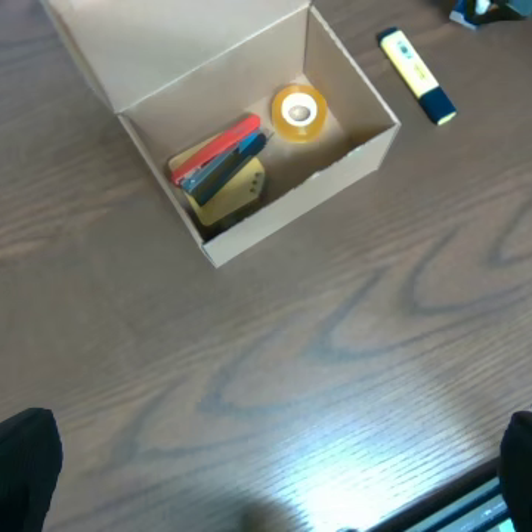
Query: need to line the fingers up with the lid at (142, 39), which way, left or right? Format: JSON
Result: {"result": "left"}
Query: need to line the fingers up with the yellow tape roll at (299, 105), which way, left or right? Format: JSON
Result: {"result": "right"}
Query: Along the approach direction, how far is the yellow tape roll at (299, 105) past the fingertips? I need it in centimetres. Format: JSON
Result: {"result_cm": 43.8}
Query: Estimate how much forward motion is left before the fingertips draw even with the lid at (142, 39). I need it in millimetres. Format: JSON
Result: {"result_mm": 387}
